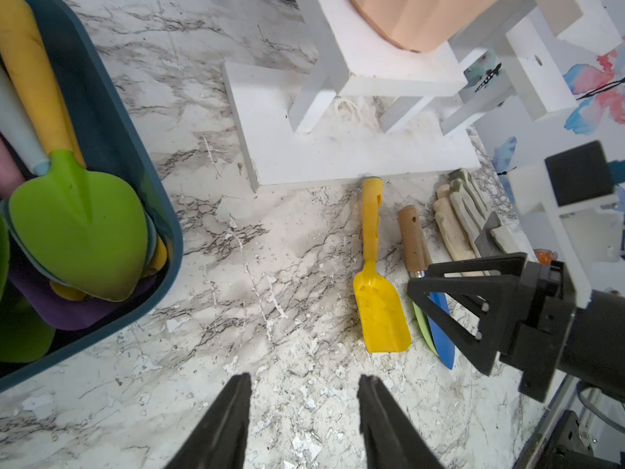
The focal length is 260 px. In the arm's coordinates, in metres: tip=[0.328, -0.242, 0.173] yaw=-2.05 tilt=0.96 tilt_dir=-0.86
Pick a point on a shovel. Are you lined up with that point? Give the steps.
Shovel: pixel (379, 305)
Where the gripper would land if lowered vertically: (218, 369)
Offset right in the picture ≈ 0.158 m
Offset up in the picture ≈ 0.057 m
Picture right, in the arm's axes = (cos(yaw), sin(yaw)) = (cos(-2.05), sin(-2.05)) = (-0.461, -0.887)
Picture up, in the arm's axes = (-sin(yaw), cos(yaw)) = (0.887, -0.461)
Move = offset right × picture right + offset up × picture up = 0.158 × (-0.461, -0.887) + 0.057 × (0.887, -0.461) = (-0.022, -0.166) m
New position = tip + move = (0.328, -0.242) + (-0.022, -0.166) = (0.306, -0.408) m
Length of the move = √((-0.022)² + (-0.166)²) = 0.167 m
Lined up (within 0.02 m)? 0.167 ≥ 0.02, so no
